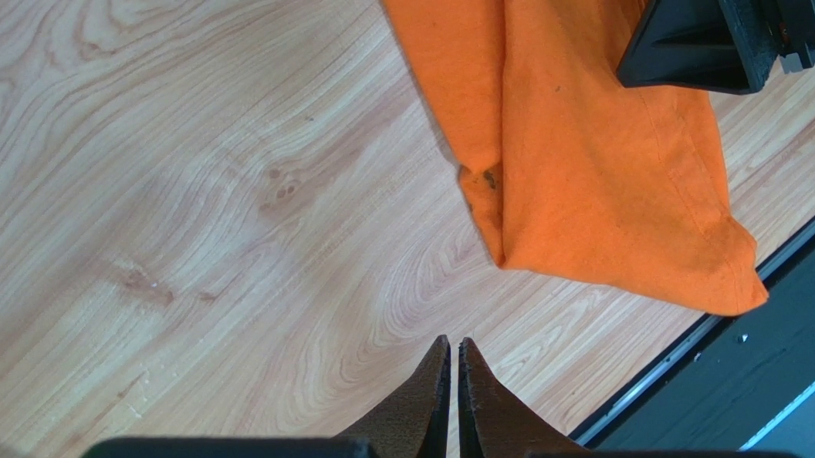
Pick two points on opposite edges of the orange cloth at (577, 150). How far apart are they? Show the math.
Actual size: about 16.3 cm
Opposite edges: (466, 197), (707, 96)
Size in pixels = sqrt((707 - 466)^2 + (197 - 96)^2) = 261 px
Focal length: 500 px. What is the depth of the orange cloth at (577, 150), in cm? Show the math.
Depth = focal length * actual size / size in pixels = 500 * 16.3 / 261 = 31.2 cm
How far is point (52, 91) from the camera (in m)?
0.225
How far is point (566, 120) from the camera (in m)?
0.281
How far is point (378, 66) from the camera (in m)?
0.258
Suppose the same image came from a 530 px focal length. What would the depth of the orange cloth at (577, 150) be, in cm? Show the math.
Depth = focal length * actual size / size in pixels = 530 * 16.3 / 261 = 33.1 cm
